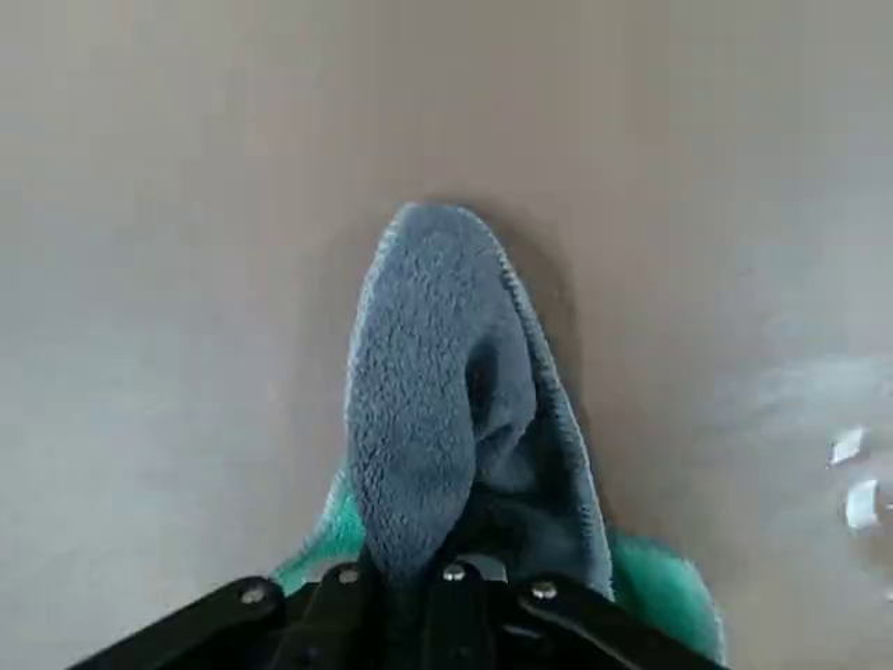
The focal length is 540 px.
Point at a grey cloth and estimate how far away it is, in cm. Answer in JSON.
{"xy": [469, 461], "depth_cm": 12.4}
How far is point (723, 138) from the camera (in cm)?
15.6
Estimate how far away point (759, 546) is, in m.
0.162
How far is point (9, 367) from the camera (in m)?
0.165
